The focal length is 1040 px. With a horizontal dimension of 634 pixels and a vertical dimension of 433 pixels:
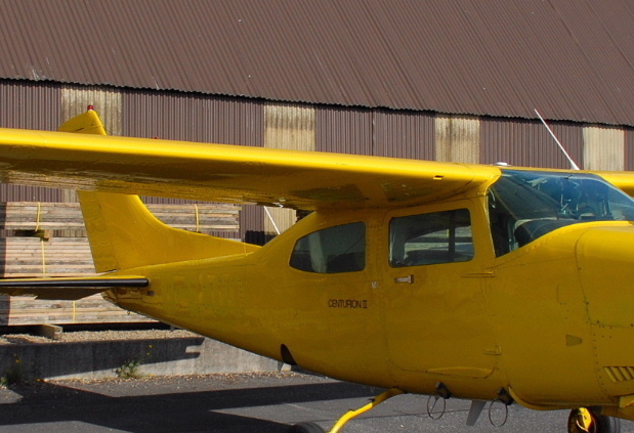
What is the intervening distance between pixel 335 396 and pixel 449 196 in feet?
15.3

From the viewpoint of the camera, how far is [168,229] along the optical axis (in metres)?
10.8

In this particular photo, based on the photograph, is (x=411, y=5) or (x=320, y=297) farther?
(x=411, y=5)

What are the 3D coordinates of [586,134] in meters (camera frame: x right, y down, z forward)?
(4.92, -1.48, 19.44)

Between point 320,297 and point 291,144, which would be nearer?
point 320,297

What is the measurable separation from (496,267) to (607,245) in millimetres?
876

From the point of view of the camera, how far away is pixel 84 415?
10215 mm

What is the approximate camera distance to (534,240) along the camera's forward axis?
23.1 feet

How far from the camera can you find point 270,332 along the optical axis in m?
9.05

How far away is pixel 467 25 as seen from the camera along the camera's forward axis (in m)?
19.8

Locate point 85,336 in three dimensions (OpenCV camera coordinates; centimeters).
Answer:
(-307, 159, 1367)

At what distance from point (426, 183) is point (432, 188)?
13 cm

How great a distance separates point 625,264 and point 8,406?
22.3 ft

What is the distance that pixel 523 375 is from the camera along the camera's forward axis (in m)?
7.00

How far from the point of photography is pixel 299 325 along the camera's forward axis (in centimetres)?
877

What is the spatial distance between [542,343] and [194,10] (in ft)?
37.9

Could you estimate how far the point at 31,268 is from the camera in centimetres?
1351

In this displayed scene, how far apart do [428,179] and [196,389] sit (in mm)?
5709

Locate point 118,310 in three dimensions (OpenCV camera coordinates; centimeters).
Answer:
(-265, 126, 1379)

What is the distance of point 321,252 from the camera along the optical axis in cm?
868

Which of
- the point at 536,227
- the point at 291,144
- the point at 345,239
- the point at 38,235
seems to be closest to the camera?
the point at 536,227

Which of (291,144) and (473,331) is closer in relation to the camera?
(473,331)

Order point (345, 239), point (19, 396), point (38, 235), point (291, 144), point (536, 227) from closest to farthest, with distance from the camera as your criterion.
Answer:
point (536, 227) → point (345, 239) → point (19, 396) → point (38, 235) → point (291, 144)
